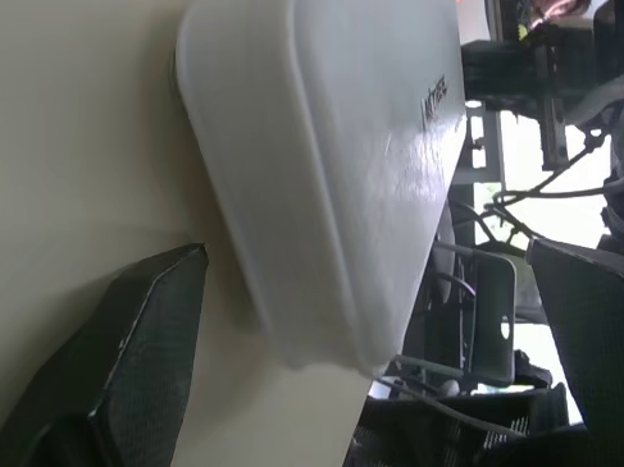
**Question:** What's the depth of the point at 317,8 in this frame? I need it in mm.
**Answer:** 79 mm

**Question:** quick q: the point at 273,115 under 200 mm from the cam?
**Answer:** yes

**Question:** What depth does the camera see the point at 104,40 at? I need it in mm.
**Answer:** 83 mm

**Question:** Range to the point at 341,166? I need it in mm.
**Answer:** 84 mm

